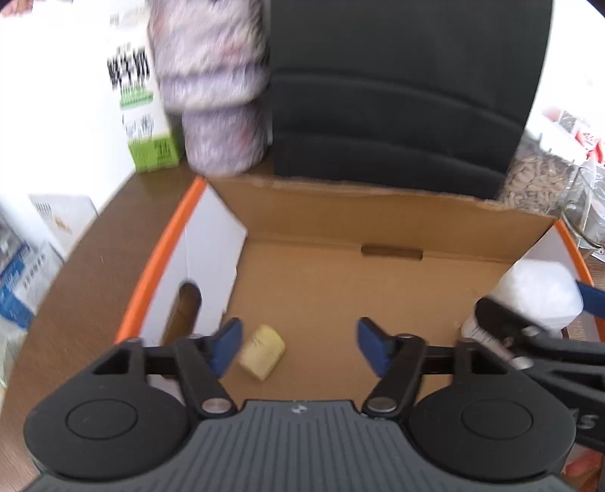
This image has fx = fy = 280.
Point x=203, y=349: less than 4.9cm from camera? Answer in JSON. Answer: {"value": false}
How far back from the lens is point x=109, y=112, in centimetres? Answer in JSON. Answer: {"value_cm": 38.0}
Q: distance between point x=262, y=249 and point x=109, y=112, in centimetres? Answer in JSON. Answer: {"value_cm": 42.6}
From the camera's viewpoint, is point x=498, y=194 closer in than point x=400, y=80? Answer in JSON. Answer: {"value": false}
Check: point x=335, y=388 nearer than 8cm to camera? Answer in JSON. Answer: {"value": false}
